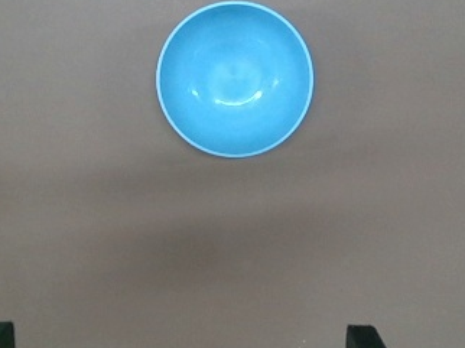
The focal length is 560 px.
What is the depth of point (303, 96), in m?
0.50
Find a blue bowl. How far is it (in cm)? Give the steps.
Pixel: (234, 72)
Edges: (156, 79), (312, 79)
Span in the image = 312 - 156 = 156 px
True span ≈ 13.9 cm
Distance from the camera = focal length · true span / span in the image = 560 · 13.9 / 156 = 49.9 cm
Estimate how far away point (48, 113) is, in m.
0.53
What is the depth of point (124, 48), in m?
0.52
